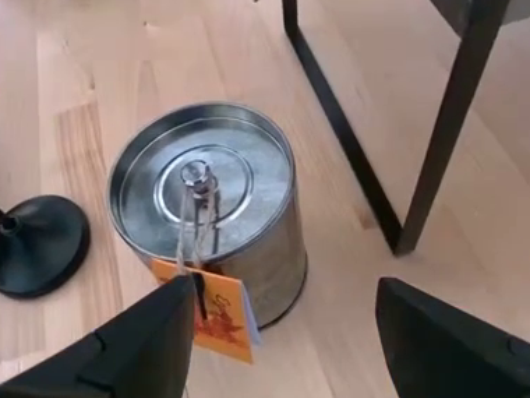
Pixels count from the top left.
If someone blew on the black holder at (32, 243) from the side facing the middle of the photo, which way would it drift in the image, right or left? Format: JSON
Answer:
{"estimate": "left"}
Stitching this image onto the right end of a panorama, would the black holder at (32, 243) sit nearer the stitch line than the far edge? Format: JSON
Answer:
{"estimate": "yes"}
